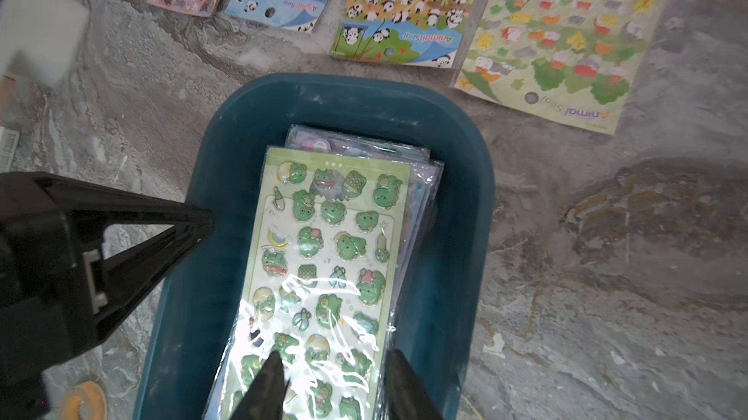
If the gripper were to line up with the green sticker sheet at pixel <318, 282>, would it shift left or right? Left
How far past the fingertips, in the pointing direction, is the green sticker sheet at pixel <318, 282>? 7.7 centimeters
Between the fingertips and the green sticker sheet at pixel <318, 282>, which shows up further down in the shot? The fingertips
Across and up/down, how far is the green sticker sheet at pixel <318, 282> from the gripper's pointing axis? 1.4 centimeters left, 3.1 centimeters down
